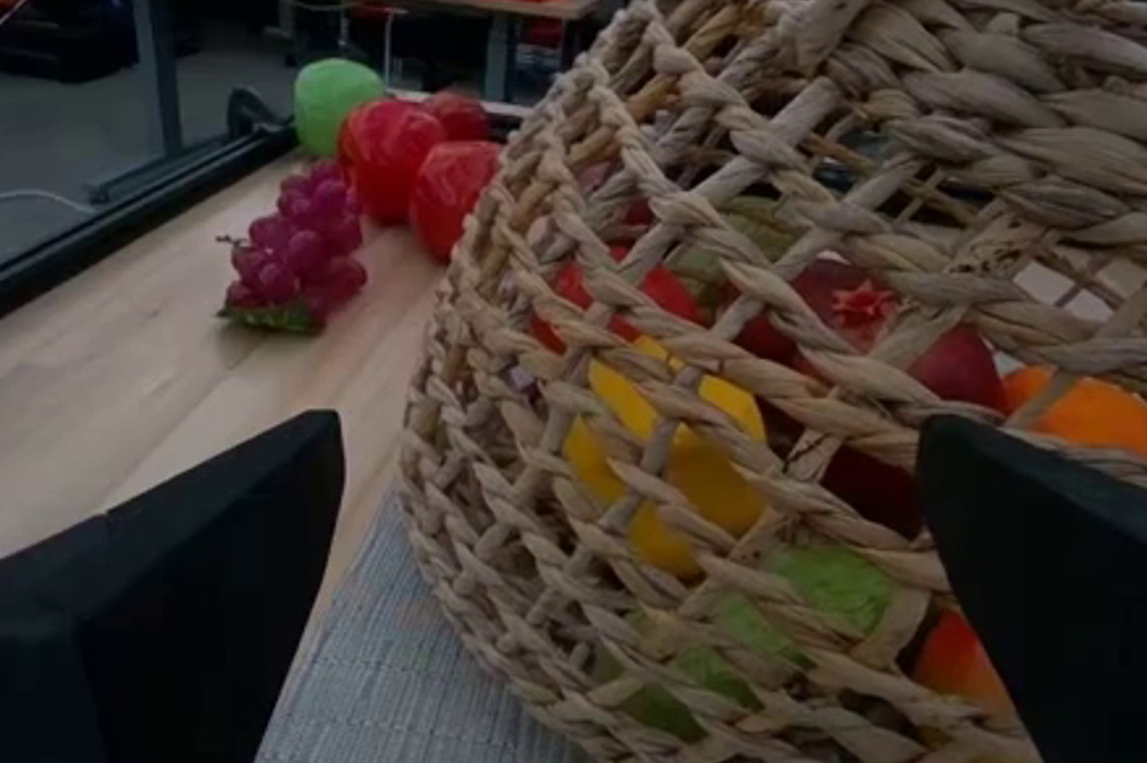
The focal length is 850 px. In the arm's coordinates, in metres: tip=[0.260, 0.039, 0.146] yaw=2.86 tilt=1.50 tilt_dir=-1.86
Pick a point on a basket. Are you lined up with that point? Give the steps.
Basket: at (982, 145)
Where the gripper would land if lowered straight down: below the image
Gap right in the image ~ 0.053 m
Gap up in the image ~ 0.044 m
Image right, in the arm's axes = (cos(yaw), sin(yaw)) = (cos(2.86), sin(2.86)) = (-0.961, 0.278)
Image up, in the arm's axes = (-sin(yaw), cos(yaw)) = (-0.278, -0.961)
Move = gap right * image right + gap up * image up = 0.053 * (-0.961, 0.278) + 0.044 * (-0.278, -0.961) = (-0.063, -0.028) m
Goal = tip + move = (0.260, 0.039) + (-0.063, -0.028) = (0.197, 0.011) m
Distance to move = sqrt((-0.063)**2 + (-0.028)**2) = 0.069 m
Lined up (within 0.02 m)? 0.069 >= 0.02, so no
